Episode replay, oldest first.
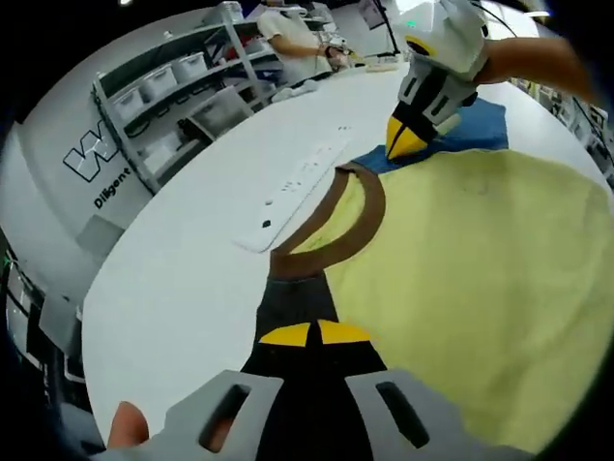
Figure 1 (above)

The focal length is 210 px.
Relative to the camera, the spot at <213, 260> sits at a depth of 20.1 cm.
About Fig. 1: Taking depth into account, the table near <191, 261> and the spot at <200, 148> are 221.2 cm apart.
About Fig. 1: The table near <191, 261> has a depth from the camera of 21.5 cm.
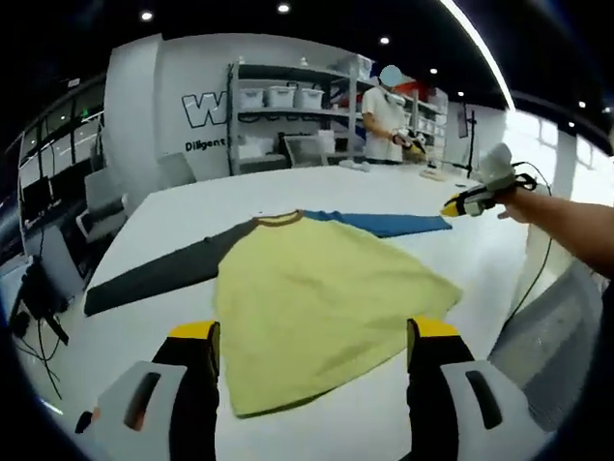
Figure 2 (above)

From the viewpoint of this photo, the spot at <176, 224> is 49.5 cm away.
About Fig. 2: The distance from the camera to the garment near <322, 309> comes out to 26.0 cm.
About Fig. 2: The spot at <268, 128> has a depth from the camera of 251.8 cm.
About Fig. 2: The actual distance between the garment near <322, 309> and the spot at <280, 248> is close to 17.0 cm.
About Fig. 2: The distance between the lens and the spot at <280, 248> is 39.7 cm.
